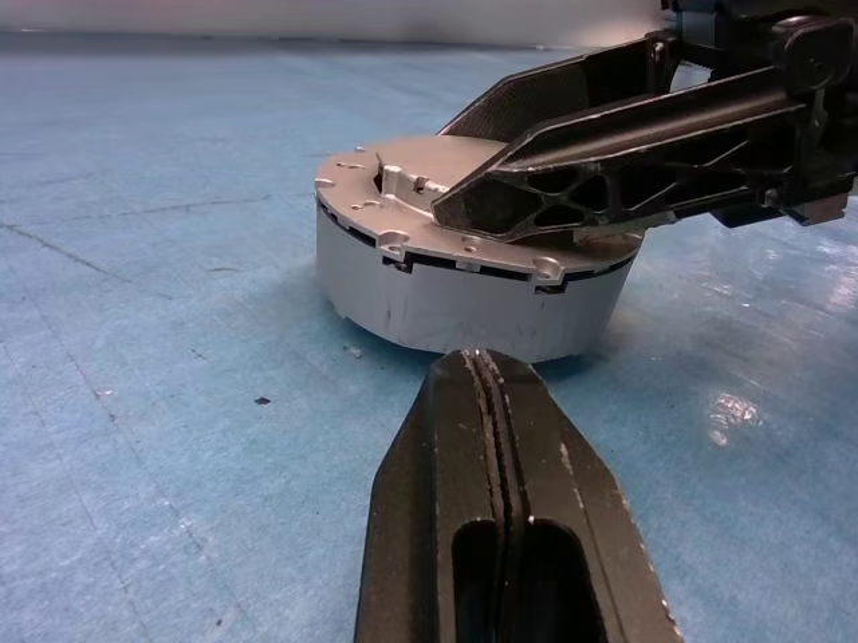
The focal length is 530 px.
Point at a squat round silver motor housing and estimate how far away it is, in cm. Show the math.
Position in the image: (436, 288)
Endpoints: (316, 230), (630, 263)
Span in the image = √((630 - 316)² + (263 - 230)²) = 316 px
Actual span ≈ 8.2 cm
Depth = focal length · actual span / span in the image = 530 · 8.2 / 316 = 13.8 cm
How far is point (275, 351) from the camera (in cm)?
14.5
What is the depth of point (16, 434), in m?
0.109
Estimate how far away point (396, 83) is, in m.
0.481
